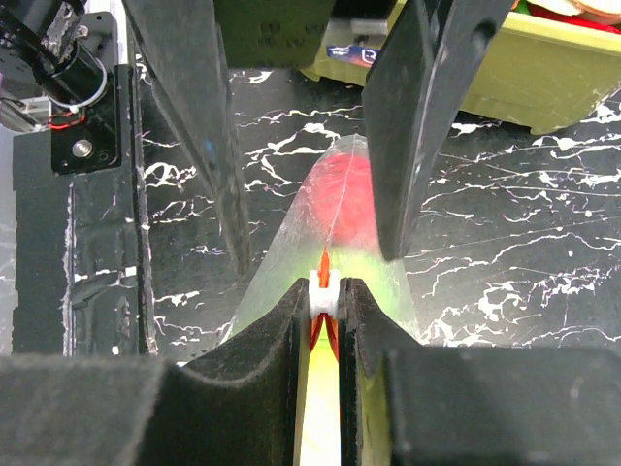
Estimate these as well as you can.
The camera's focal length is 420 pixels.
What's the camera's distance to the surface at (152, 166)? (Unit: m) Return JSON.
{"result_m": 0.458}
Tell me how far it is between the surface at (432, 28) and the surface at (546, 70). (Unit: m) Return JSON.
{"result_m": 0.266}
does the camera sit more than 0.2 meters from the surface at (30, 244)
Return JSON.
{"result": true}
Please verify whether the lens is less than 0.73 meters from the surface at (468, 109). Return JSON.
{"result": true}
